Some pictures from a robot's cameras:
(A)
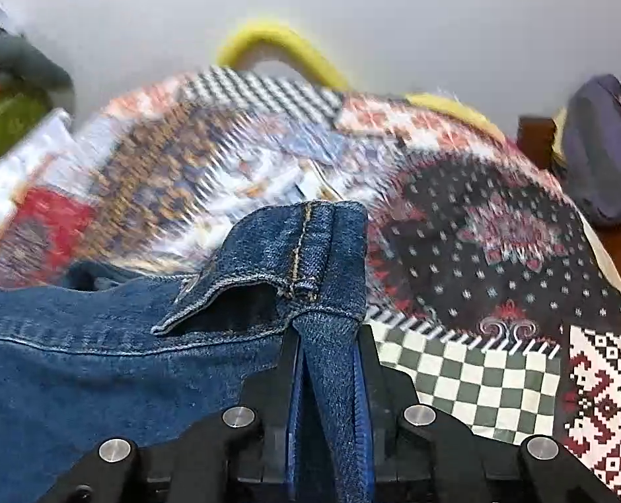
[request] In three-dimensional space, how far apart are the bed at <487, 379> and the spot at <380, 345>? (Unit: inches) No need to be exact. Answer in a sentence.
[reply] They're about 3 inches apart.
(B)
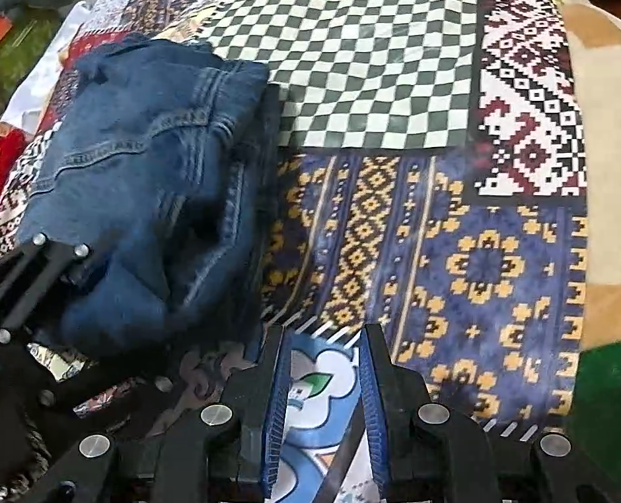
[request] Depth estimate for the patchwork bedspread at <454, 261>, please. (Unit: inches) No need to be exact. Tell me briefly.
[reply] Roughly 8 inches.
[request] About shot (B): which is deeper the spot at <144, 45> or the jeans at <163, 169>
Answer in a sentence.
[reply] The spot at <144, 45> is the more distant one.
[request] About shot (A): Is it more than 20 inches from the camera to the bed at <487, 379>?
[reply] Nope
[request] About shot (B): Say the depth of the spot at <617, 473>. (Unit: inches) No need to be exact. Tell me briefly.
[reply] Close to 5 inches.
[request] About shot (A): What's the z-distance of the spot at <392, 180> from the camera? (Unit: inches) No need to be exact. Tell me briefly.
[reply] Looks like 17 inches.
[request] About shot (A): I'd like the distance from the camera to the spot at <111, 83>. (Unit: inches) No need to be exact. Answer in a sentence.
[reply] I'd say 53 inches.
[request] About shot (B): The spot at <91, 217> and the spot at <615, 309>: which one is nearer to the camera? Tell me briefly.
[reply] the spot at <615, 309>
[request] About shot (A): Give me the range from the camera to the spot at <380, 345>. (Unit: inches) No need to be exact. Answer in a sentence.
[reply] That's 11 inches.
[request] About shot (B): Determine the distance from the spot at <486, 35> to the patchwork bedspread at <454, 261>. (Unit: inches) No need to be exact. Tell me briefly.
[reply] Just about 7 inches.
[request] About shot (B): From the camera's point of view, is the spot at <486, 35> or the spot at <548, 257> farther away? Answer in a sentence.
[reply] The spot at <486, 35> is deeper.
